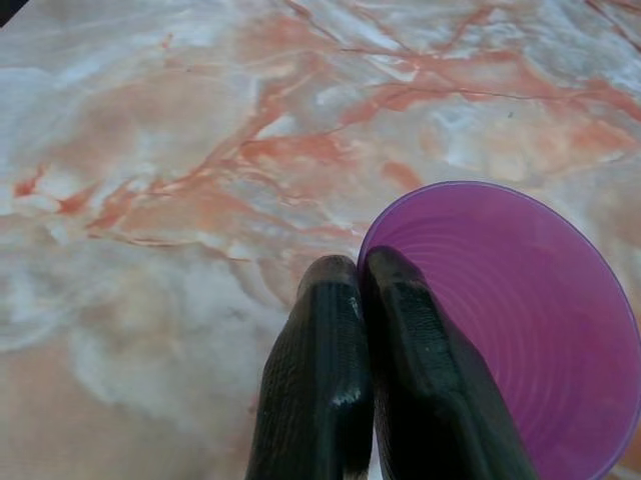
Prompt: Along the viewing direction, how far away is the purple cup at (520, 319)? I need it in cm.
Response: Approx. 12.9 cm.

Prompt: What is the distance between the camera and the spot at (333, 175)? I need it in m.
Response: Approx. 0.231 m.

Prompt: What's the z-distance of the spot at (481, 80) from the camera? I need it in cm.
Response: Approx. 32.0 cm.

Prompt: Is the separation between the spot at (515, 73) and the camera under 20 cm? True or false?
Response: False.

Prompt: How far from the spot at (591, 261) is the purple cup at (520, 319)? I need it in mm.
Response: Approx. 29 mm.

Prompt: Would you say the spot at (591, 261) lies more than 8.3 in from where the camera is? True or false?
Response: False.

